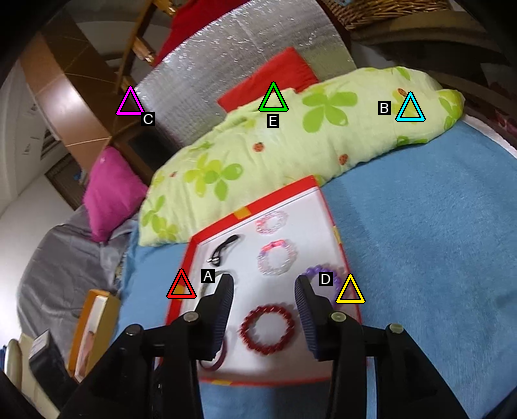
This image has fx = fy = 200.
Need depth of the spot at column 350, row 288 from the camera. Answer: 17.8cm
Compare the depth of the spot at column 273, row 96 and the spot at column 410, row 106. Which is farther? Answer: The spot at column 273, row 96
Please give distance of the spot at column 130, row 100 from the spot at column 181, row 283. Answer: 105.4cm
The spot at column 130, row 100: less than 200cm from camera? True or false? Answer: True
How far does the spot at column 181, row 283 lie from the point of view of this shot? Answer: 31.9cm
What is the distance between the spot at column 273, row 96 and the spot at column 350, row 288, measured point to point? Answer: 60.5cm
